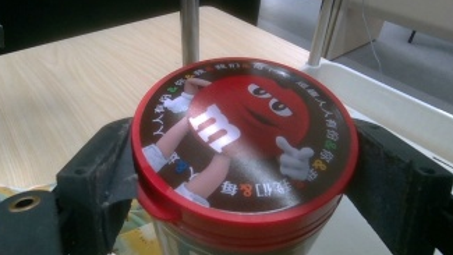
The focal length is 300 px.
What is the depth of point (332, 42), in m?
1.75
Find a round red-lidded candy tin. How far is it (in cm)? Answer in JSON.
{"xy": [246, 138], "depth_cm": 8.2}
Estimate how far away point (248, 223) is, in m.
0.07
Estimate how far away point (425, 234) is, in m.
0.07
